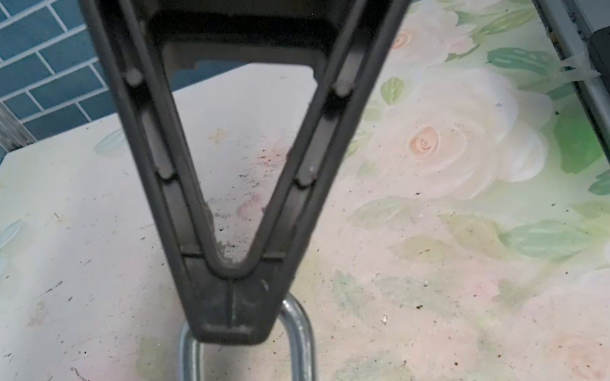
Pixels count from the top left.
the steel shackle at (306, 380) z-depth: 9 centimeters
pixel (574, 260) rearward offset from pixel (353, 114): 21 centimeters
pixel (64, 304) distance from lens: 41 centimeters
